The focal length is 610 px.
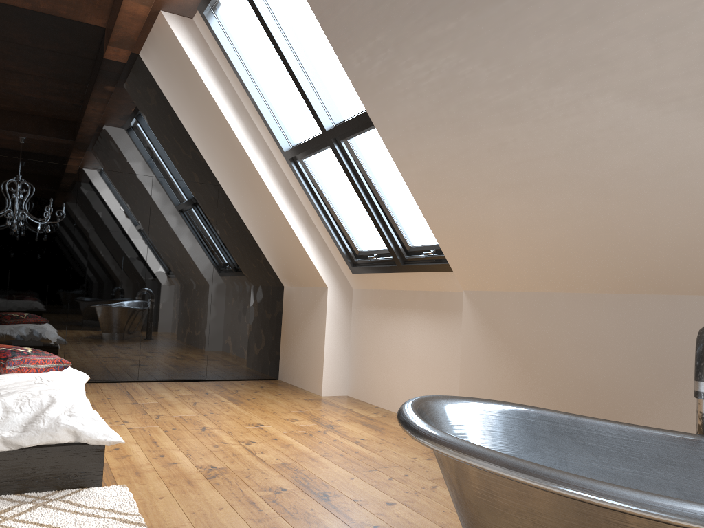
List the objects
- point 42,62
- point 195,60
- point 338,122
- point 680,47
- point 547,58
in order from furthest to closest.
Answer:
point 42,62
point 195,60
point 338,122
point 547,58
point 680,47

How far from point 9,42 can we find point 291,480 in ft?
15.7

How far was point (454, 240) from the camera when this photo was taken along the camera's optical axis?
12.0 ft

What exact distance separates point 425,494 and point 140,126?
4590 mm

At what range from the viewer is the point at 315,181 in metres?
5.25

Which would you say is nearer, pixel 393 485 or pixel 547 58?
pixel 547 58

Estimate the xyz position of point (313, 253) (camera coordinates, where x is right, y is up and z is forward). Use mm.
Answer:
(-356, 98, 5586)

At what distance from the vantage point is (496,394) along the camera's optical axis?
140 inches

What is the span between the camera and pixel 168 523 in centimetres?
237

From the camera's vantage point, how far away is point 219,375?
20.5 ft

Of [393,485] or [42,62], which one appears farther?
[42,62]

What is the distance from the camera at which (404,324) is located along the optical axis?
4.94 m

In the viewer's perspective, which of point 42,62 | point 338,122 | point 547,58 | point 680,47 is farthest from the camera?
point 42,62

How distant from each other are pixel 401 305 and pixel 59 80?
376 cm

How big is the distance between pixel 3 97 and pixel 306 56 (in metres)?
3.02

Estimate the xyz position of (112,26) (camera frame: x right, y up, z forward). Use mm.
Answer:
(-2052, 2035, 5223)

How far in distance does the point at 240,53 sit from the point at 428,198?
232cm

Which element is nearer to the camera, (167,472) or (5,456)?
(5,456)

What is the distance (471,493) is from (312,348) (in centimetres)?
432

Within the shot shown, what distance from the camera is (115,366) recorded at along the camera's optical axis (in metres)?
5.79

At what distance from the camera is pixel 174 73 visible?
5.54 metres

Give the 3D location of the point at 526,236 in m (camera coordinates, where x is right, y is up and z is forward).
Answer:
(0.90, 0.14, 3.14)

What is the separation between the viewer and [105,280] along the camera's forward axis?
5.77m
